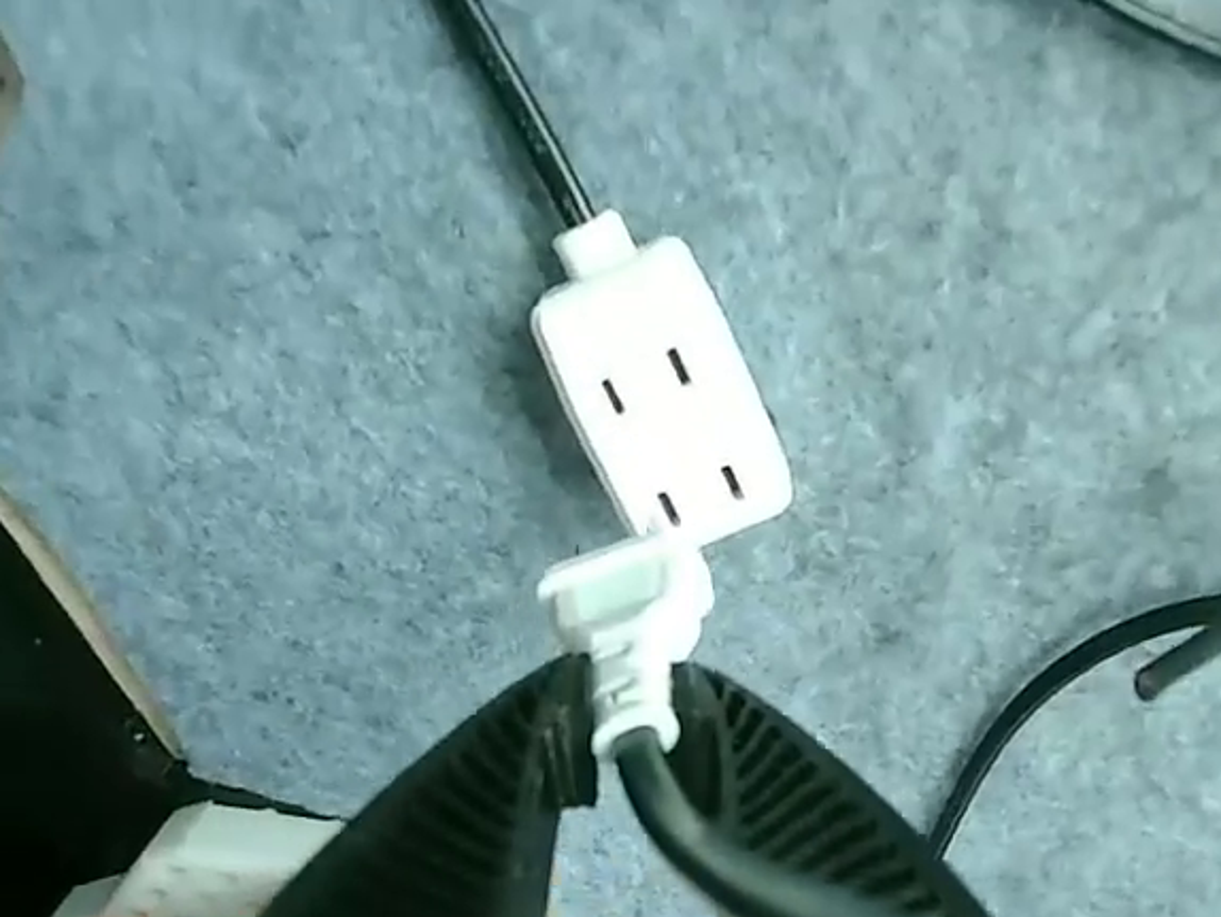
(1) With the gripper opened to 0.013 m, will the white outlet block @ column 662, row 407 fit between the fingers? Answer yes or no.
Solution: no
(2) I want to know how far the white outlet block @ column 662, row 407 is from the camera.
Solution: I'd say 15.7 cm.
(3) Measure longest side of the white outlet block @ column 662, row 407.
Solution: That's around 5.7 cm.
